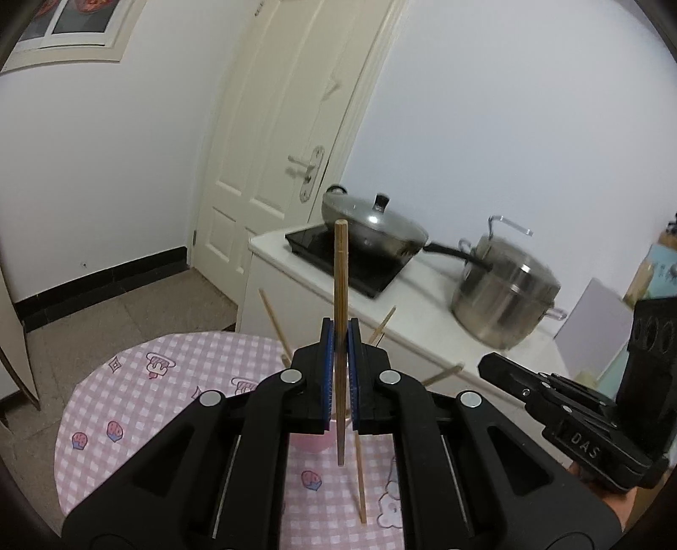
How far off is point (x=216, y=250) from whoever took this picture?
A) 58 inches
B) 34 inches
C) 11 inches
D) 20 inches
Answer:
A) 58 inches
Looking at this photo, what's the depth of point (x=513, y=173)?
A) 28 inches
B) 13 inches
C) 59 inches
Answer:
A) 28 inches
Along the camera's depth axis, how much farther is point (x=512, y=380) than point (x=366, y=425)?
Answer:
2 inches
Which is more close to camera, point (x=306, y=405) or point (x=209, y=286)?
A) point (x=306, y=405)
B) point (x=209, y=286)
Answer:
A) point (x=306, y=405)
